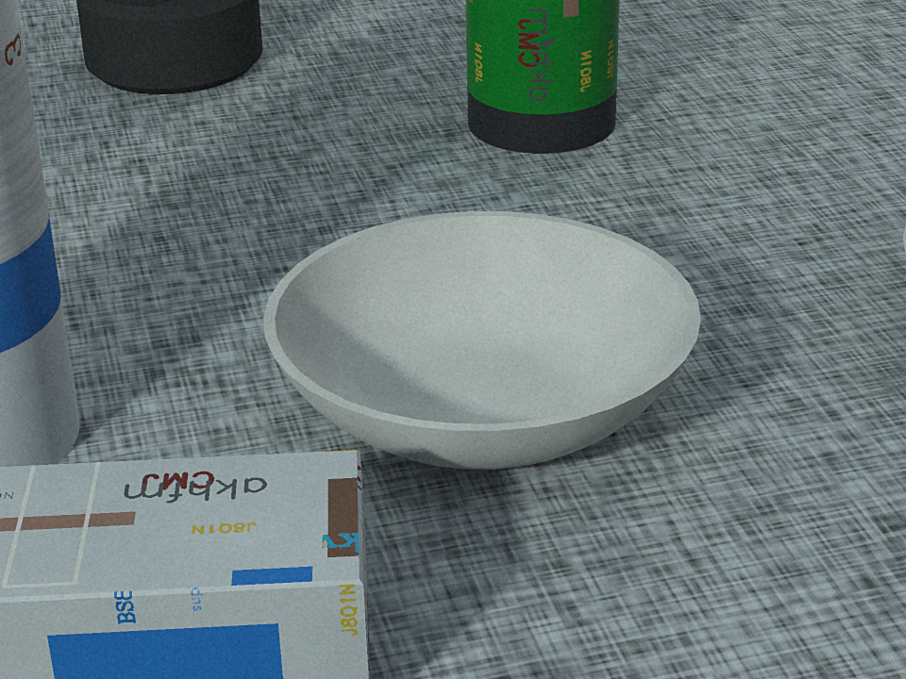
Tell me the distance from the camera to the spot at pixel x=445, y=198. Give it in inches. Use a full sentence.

The image puts the spot at pixel x=445, y=198 at a depth of 24 inches.

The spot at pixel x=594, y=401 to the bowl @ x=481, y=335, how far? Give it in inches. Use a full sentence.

The estimated distance from the bowl @ x=481, y=335 to the spot at pixel x=594, y=401 is 2 inches.

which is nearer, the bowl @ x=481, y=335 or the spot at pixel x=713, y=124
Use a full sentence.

Of the spot at pixel x=713, y=124 and the bowl @ x=481, y=335, the one nearer the lens is the bowl @ x=481, y=335.

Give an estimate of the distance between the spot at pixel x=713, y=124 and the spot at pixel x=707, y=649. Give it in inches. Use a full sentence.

The spot at pixel x=713, y=124 and the spot at pixel x=707, y=649 sit about 11 inches from each other.

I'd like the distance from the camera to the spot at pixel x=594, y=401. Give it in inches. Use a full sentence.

Along the camera's viewing axis, the spot at pixel x=594, y=401 is 19 inches out.

